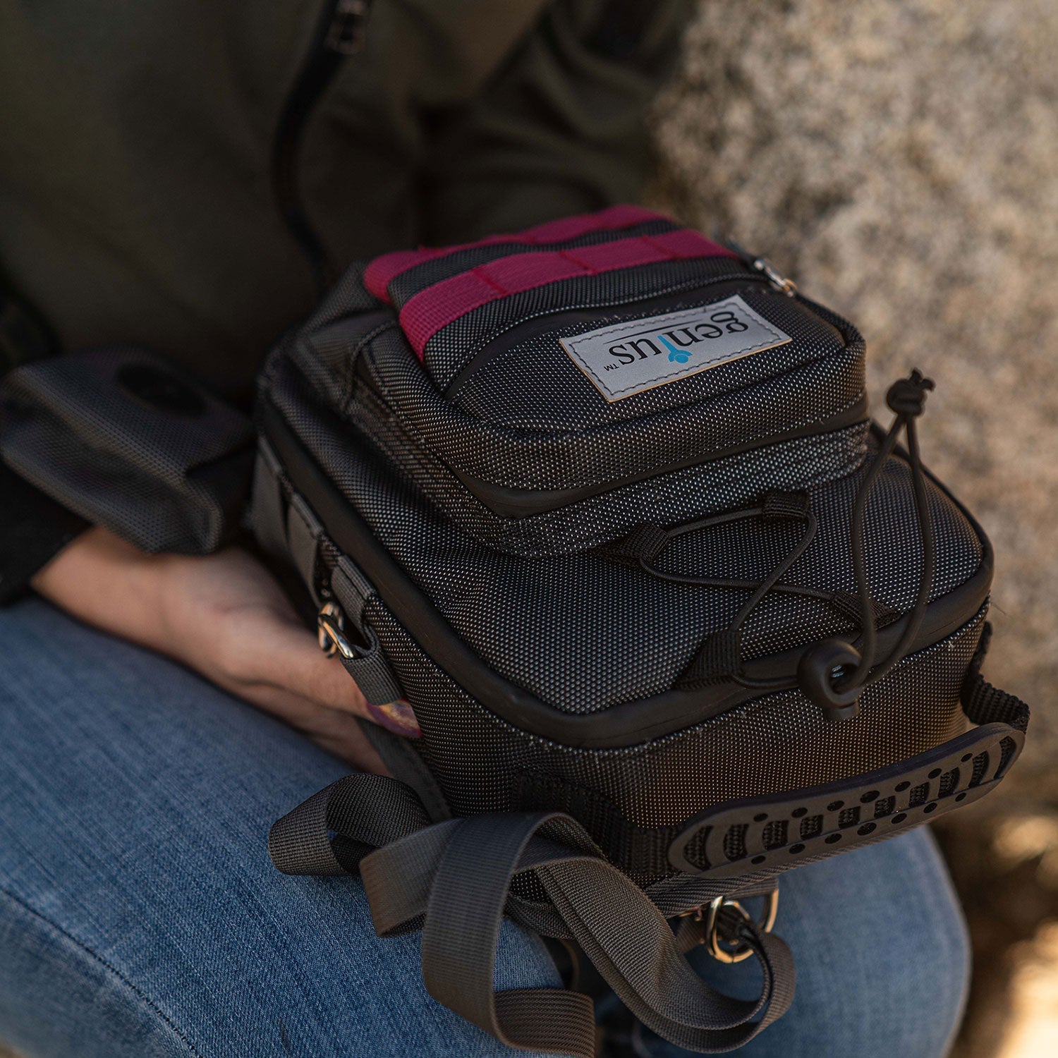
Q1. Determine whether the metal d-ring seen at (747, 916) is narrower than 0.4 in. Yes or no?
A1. No

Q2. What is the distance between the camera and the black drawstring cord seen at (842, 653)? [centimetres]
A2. Approximately 31.5 cm

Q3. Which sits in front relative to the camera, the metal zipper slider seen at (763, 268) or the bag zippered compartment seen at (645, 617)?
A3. The bag zippered compartment

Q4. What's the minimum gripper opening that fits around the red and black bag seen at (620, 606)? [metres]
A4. Approximately 0.198 m

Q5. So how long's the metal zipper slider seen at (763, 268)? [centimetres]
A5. Approximately 2.8 cm

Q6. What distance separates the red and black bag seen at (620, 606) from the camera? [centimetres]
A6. Approximately 33.5 cm

